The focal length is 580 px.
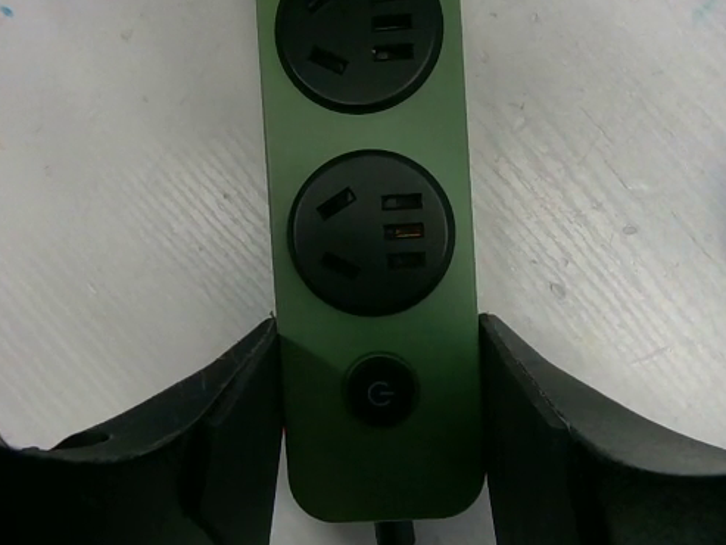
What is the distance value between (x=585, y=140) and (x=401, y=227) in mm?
62

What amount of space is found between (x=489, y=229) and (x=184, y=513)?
0.109 m

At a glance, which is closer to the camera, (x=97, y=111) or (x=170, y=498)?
(x=170, y=498)

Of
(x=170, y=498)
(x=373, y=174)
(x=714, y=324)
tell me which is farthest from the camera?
(x=714, y=324)

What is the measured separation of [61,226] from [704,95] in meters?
0.180

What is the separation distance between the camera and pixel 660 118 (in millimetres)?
148

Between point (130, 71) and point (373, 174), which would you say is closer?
point (373, 174)

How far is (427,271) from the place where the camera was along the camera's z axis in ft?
0.412

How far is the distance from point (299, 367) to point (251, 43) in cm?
9.1

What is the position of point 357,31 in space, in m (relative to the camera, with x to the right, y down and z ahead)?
(-0.001, -0.051, 0.122)

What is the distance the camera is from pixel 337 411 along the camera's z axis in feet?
0.430

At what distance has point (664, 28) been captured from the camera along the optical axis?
5.79 inches

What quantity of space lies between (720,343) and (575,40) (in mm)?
89

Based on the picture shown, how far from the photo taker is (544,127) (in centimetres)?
15.2

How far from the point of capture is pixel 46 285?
16.9 centimetres

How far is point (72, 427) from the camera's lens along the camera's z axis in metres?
0.170

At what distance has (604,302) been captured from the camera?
5.98 inches

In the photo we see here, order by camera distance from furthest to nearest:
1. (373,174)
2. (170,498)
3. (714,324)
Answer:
(714,324) → (373,174) → (170,498)

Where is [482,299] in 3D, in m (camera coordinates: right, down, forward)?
(0.032, 0.007, 0.155)

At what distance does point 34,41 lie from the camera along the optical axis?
0.546 ft

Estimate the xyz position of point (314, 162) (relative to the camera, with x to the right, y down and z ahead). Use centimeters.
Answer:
(-1.1, -2.4, 12.8)

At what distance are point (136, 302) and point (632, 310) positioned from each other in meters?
0.137
